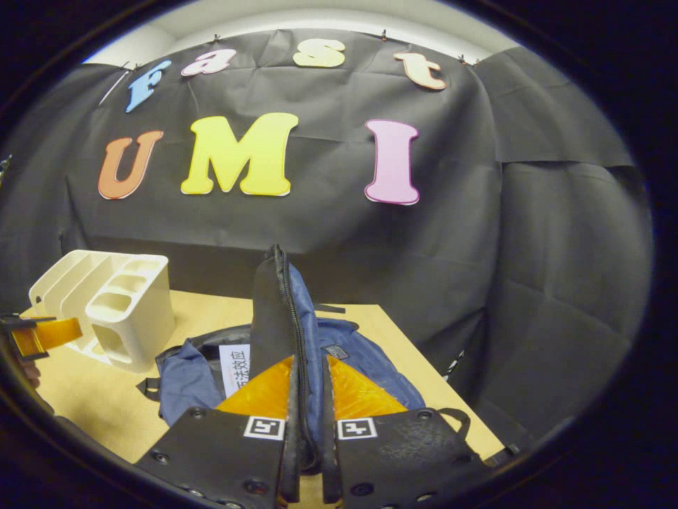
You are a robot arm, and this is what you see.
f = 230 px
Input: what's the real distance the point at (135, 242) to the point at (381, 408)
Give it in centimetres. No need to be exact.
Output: Approximately 86 cm.
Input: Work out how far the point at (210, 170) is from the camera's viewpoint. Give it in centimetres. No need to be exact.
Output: Approximately 59 cm.
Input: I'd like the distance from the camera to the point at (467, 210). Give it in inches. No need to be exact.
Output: Approximately 26 in.
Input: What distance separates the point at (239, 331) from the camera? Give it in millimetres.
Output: Approximately 408 mm.
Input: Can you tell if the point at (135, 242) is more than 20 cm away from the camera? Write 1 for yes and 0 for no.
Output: 1
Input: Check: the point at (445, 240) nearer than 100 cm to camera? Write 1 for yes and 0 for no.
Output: 1
